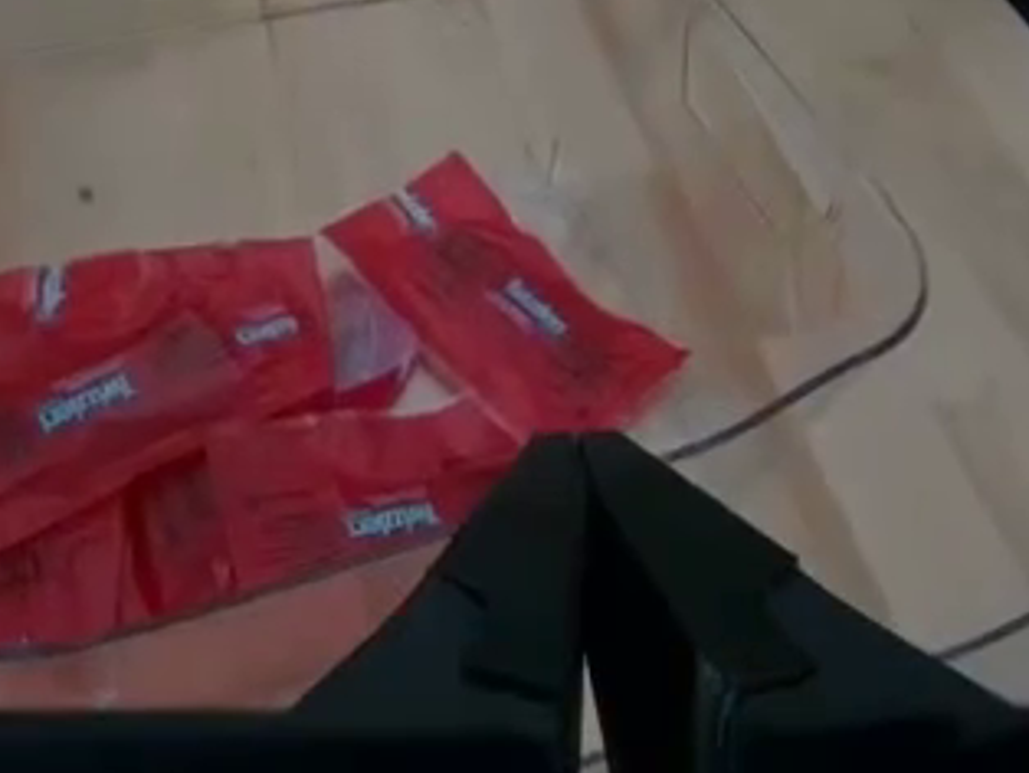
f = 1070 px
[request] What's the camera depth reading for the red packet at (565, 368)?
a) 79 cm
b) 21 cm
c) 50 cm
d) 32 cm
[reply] d) 32 cm
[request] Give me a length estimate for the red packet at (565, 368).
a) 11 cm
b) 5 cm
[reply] a) 11 cm
